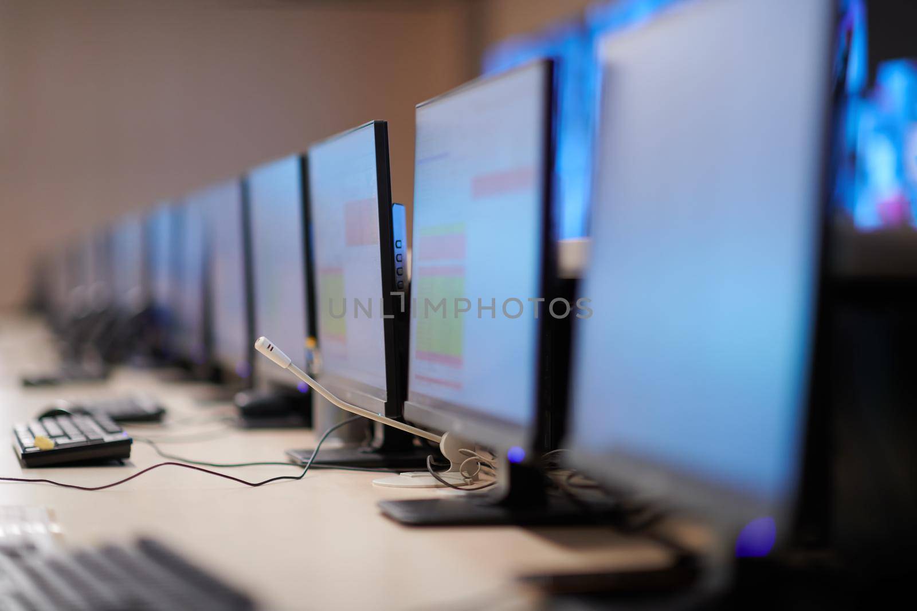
**Compute the depth of the monitor stand at <502, 505> in camera coordinates.**
1.28 m.

